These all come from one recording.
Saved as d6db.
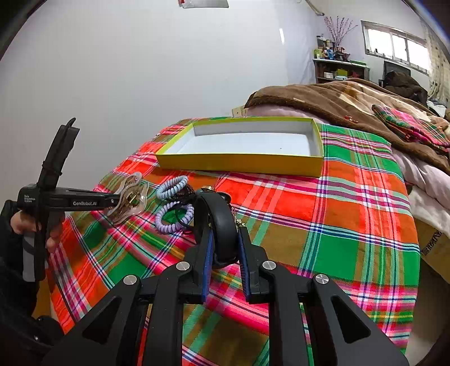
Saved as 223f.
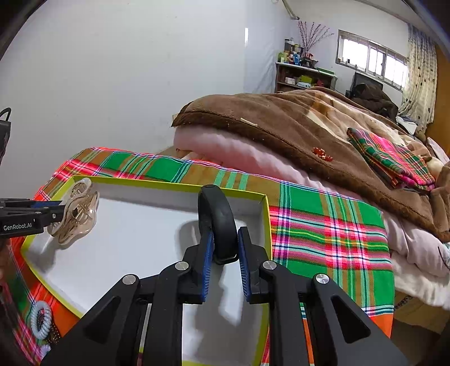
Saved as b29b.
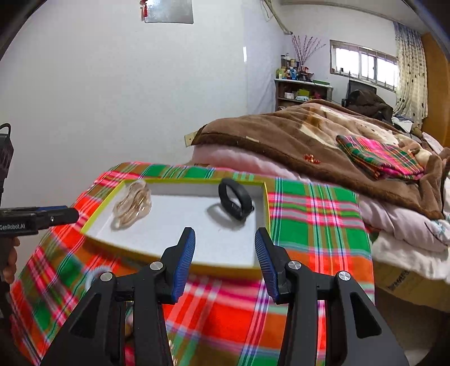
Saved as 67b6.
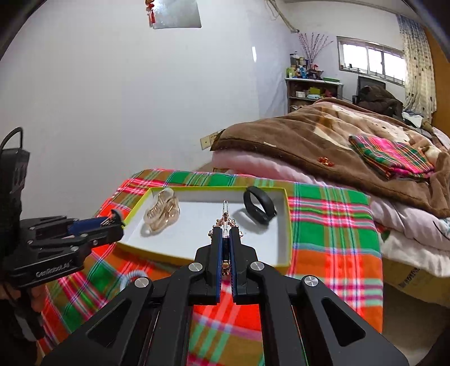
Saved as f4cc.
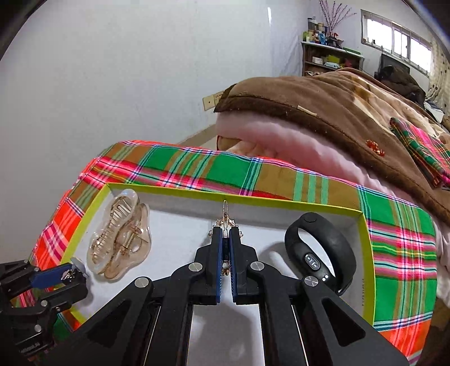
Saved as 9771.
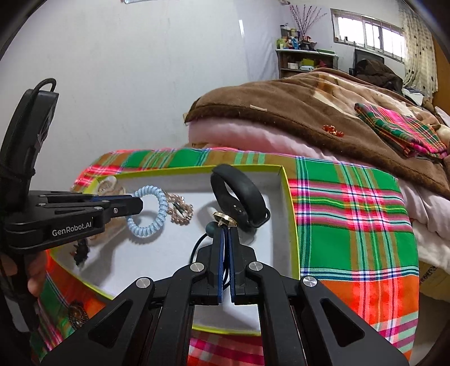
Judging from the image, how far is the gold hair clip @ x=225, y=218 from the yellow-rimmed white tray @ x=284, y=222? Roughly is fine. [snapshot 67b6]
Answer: 148 mm.
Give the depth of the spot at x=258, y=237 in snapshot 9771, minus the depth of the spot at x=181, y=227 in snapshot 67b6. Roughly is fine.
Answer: -141 mm.
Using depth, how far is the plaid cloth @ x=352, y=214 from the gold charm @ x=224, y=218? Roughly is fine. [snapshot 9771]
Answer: 138 mm.
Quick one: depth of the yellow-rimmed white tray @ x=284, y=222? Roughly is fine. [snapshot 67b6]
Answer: 257 mm.
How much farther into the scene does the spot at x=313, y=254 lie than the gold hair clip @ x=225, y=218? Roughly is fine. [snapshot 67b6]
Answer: 66 mm.
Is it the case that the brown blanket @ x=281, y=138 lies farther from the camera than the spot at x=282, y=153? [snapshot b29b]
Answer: Yes.
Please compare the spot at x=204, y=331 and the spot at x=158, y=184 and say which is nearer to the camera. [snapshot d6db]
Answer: The spot at x=204, y=331.
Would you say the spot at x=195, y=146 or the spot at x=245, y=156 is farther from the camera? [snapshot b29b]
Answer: The spot at x=195, y=146.
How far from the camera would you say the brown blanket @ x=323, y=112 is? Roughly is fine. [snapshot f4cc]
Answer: 280 mm.
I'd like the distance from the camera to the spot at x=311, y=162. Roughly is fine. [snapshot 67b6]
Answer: 433 mm.
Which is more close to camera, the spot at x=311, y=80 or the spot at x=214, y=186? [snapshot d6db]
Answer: The spot at x=214, y=186.
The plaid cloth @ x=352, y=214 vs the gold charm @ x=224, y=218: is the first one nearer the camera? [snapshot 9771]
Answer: No.
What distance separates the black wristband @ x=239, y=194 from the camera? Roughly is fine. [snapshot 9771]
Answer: 129 mm.
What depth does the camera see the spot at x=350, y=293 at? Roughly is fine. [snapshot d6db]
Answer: 97 mm.
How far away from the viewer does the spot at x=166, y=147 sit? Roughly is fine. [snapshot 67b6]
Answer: 1072 mm.
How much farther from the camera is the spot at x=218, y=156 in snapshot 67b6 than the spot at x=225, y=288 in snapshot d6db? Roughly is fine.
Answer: 447 mm.
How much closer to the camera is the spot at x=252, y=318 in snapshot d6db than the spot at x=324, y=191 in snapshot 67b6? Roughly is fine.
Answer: 203 mm.
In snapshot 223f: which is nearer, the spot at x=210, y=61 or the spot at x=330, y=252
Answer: The spot at x=330, y=252.
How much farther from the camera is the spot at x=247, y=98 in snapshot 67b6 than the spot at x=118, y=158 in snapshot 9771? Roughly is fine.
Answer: 1132 mm.
